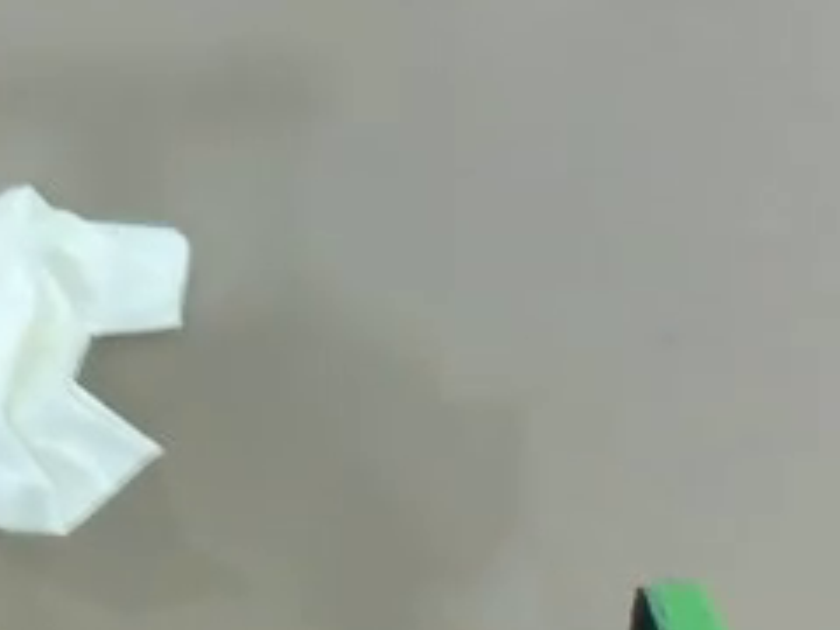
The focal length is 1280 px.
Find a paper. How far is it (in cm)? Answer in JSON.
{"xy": [26, 285], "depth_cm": 25.6}
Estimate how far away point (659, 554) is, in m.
0.298
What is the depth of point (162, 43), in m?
0.284
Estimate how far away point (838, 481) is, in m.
0.304
